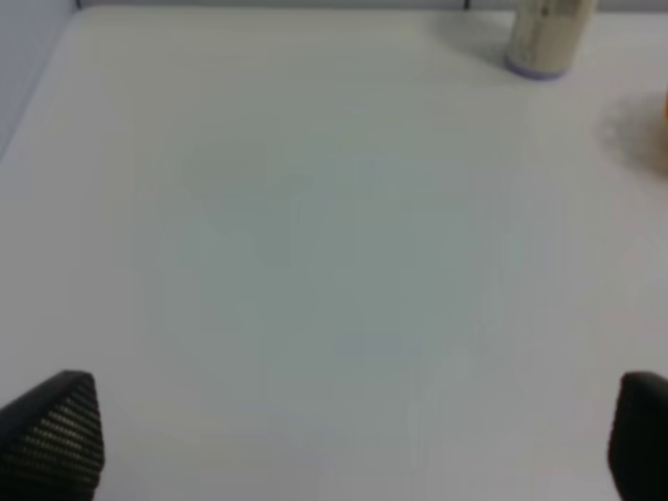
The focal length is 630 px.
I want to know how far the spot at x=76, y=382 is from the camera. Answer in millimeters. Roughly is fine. The z-distance from the camera to the spot at x=76, y=382 is 110 mm.
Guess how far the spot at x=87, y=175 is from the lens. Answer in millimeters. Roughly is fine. The distance between the lens and the spot at x=87, y=175 is 490 mm.
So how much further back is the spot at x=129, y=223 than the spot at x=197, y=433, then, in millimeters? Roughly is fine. Along the optical axis, the spot at x=129, y=223 lies beyond the spot at x=197, y=433 by 101 mm.
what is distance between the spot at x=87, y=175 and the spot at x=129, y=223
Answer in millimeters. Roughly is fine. Measured in 3D, the distance from the spot at x=87, y=175 to the spot at x=129, y=223 is 65 mm.
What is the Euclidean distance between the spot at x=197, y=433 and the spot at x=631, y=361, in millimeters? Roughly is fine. The real-world distance between the spot at x=197, y=433 and the spot at x=631, y=361 is approximately 265 mm.
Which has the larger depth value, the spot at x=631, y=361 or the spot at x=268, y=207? Given the spot at x=631, y=361 and the spot at x=268, y=207, the farther one from the lens is the spot at x=268, y=207.
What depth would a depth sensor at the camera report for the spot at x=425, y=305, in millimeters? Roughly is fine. The estimated depth of the spot at x=425, y=305 from the camera is 418 mm.
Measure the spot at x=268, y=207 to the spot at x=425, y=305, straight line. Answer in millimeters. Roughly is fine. The distance of the spot at x=268, y=207 from the spot at x=425, y=305 is about 140 mm.
